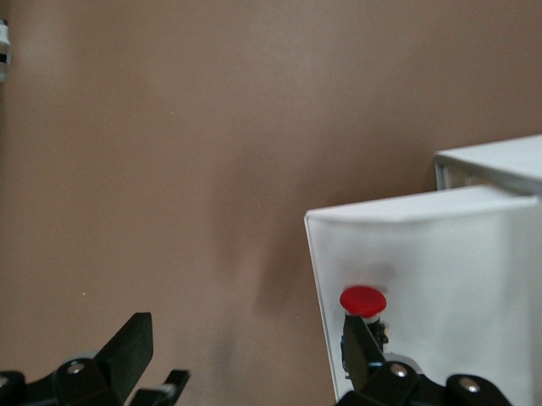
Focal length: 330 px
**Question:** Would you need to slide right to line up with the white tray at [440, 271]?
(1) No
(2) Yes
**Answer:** 2

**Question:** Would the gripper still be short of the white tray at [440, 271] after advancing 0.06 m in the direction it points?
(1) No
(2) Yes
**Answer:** 2

